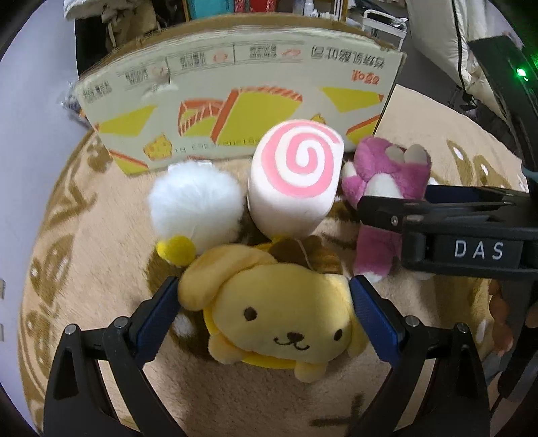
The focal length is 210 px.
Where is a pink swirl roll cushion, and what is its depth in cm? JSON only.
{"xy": [298, 158], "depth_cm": 11.8}
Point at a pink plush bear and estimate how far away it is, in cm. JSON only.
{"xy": [383, 169], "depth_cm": 13.4}
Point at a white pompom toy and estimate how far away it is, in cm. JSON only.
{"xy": [195, 202], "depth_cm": 10.7}
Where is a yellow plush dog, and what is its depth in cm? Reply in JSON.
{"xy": [269, 313], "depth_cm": 9.1}
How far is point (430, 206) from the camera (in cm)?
7.5
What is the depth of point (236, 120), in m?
0.14
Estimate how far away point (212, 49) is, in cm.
8.7
